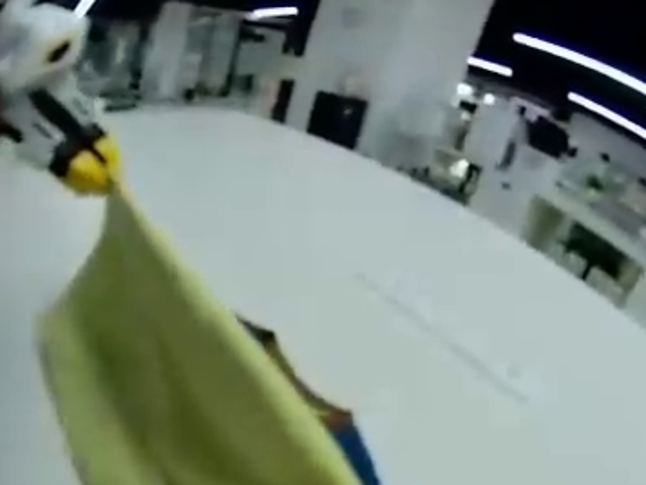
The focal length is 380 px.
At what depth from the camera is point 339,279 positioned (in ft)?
1.699

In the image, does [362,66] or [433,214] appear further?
[362,66]

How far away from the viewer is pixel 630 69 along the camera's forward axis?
3147mm

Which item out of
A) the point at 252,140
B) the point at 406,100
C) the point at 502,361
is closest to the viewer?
the point at 502,361

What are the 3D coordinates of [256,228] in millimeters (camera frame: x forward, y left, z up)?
(611, 107, 24)

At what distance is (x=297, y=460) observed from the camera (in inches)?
5.02

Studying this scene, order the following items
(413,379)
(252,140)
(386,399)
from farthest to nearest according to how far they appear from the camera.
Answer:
(252,140) > (413,379) > (386,399)

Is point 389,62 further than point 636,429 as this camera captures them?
Yes

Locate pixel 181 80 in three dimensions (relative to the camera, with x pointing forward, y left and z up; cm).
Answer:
(524.1, 216.9, 261.0)

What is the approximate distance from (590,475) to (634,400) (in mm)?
244

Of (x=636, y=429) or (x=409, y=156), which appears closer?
(x=636, y=429)

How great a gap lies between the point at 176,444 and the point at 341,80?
3.016m

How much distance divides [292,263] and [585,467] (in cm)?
45.5

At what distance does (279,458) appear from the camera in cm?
13.6

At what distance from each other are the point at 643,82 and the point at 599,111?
5.167ft

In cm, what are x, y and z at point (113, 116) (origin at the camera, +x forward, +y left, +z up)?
(141.2, 89.7, 59.9)

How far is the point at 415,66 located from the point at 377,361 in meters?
2.882

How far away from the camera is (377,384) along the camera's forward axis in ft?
1.140

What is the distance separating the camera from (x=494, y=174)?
2206mm

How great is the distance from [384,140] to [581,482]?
2845mm

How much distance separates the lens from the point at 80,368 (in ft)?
0.873

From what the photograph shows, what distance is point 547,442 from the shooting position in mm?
310

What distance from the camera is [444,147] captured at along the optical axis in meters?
2.534
